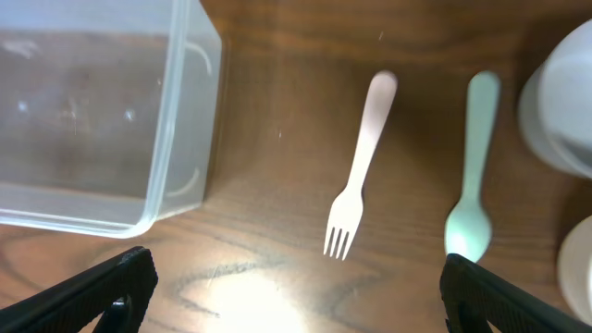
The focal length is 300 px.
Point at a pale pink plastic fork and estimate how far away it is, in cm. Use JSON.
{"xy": [348, 203], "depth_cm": 25.5}
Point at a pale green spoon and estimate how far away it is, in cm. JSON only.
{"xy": [467, 222], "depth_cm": 23.7}
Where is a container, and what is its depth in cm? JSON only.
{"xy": [109, 61], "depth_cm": 29.1}
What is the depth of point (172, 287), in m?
0.270
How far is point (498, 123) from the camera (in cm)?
24.6
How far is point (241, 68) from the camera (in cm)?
27.7
